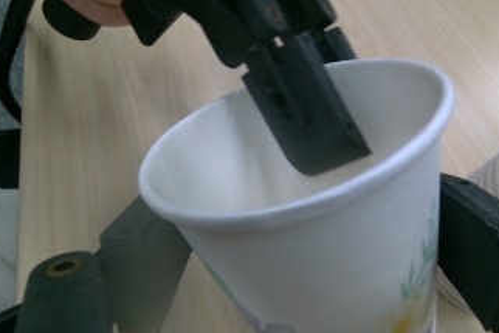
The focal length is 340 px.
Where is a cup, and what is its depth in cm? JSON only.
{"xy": [315, 245], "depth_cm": 5.3}
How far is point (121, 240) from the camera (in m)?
0.070
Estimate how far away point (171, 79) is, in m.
0.230
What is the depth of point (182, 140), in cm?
8.5
